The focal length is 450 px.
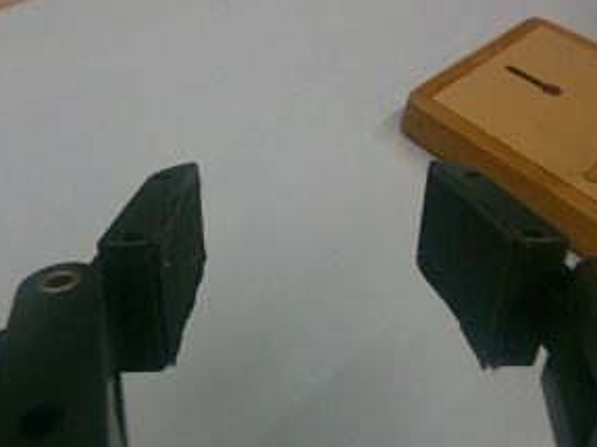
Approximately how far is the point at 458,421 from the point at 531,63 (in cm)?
19.4

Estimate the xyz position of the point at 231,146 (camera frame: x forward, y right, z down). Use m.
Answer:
(0.228, -0.034, -0.039)

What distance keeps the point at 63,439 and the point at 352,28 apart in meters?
0.305

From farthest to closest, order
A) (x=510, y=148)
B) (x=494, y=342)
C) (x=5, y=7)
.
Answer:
(x=5, y=7), (x=510, y=148), (x=494, y=342)

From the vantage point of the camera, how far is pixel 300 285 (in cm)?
18.1

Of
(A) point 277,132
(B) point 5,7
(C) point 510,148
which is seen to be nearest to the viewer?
(C) point 510,148

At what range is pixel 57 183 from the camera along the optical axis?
0.682 feet

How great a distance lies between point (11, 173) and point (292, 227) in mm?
138

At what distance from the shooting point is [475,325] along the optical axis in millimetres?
87

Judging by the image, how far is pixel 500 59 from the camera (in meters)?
0.248

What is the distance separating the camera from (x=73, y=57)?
0.272m

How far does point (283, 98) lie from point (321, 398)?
0.539ft

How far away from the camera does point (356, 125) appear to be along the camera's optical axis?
0.793 ft

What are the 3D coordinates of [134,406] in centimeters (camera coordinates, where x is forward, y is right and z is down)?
(14.9, -5.5, 6.1)

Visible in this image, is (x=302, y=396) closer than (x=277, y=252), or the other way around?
(x=302, y=396)

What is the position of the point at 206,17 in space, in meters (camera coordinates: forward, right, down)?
(0.307, -0.063, -0.142)

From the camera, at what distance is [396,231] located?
7.84 inches

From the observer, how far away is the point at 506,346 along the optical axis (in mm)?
83

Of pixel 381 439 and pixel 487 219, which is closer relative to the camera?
pixel 487 219

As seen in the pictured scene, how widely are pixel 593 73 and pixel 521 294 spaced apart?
0.731 feet

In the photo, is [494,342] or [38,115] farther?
[38,115]

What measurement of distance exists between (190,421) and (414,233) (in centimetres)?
11.7

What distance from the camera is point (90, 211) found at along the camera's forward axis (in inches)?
7.83
